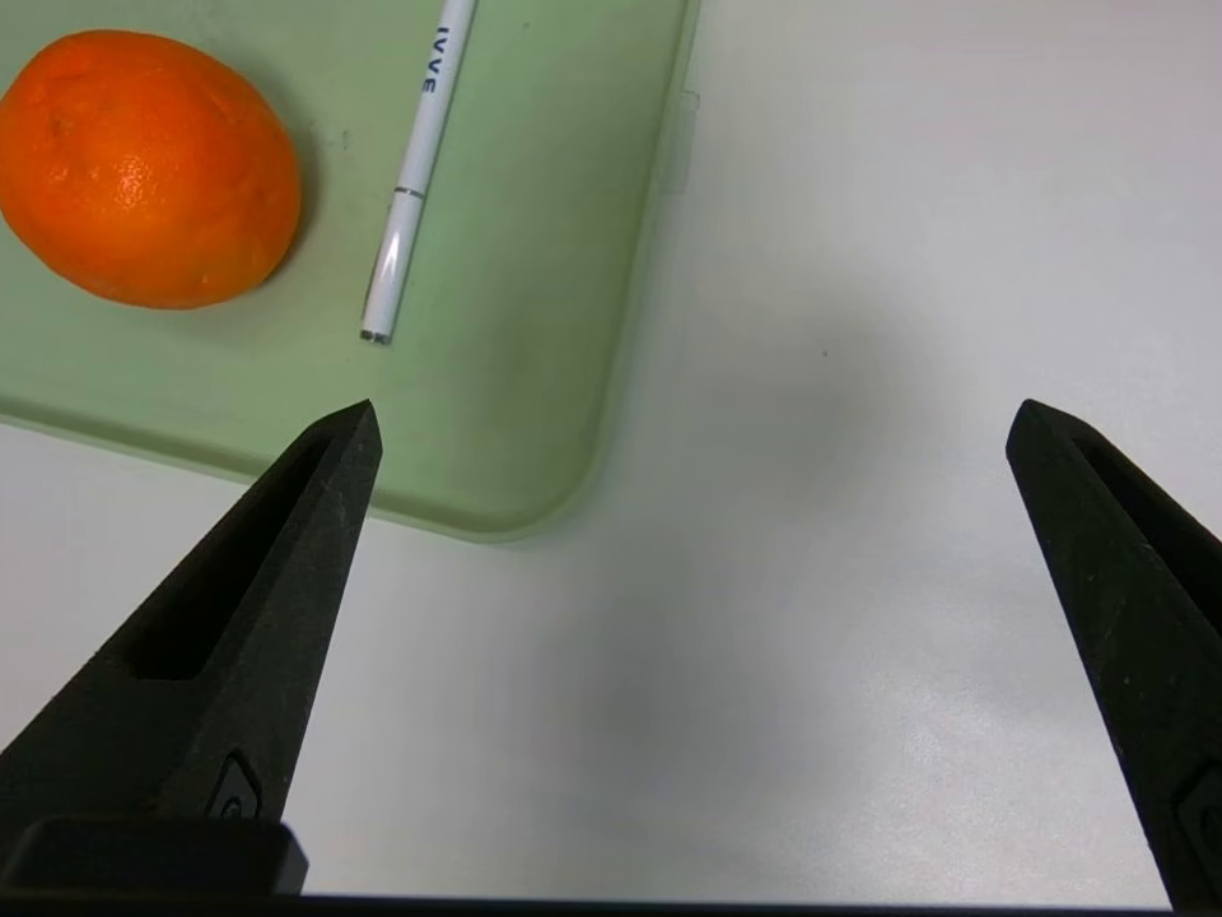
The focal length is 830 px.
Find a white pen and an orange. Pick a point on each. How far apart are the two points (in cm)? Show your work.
White pen: at (385, 291), depth ≈ 25.2 cm
Orange: at (140, 154), depth ≈ 20.2 cm
Gap in the image plane ≈ 5.3 cm
Depth gap = 25.2 - 20.2 = 5.0 cm
Straight-line distance = √(gap in the image plane² + depth gap²) = √(5.3² + 5.0²) = 7.3 cm
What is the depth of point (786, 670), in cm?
23.1
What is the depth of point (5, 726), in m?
0.289
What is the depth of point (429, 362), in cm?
25.6
